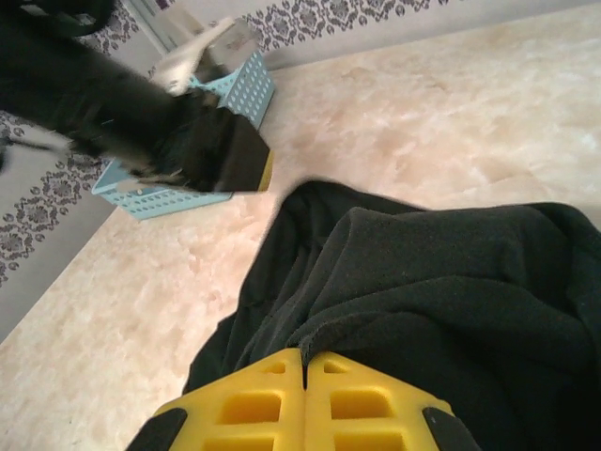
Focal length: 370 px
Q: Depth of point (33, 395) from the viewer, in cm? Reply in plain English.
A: Looks like 43.9 centimeters.
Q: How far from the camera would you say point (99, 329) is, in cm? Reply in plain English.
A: The camera is 45.9 centimeters from point (99, 329).
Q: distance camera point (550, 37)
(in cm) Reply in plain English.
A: I'd estimate 39.4 centimeters.
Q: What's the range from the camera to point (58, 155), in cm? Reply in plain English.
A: Point (58, 155) sits about 64.7 centimeters away.
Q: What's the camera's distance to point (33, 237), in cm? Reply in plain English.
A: Somewhere near 62.9 centimeters.
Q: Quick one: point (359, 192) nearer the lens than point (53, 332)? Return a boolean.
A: true
